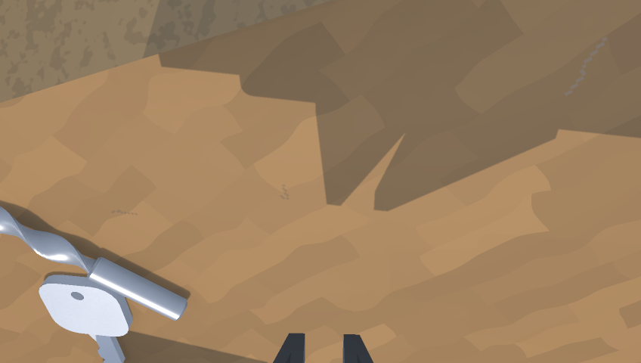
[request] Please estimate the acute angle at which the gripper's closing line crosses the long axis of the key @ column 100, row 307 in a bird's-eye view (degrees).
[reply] 90
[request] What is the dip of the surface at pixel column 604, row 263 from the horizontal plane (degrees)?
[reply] 0
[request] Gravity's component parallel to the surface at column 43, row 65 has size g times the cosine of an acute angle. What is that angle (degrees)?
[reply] 48
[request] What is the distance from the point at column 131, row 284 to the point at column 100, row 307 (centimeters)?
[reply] 2.1
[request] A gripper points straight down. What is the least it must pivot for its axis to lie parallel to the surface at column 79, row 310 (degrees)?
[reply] 90
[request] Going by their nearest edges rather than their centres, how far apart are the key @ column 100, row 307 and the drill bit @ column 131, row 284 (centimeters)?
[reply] 0.5
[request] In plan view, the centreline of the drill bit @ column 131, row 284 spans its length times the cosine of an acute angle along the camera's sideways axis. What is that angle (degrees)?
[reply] 36
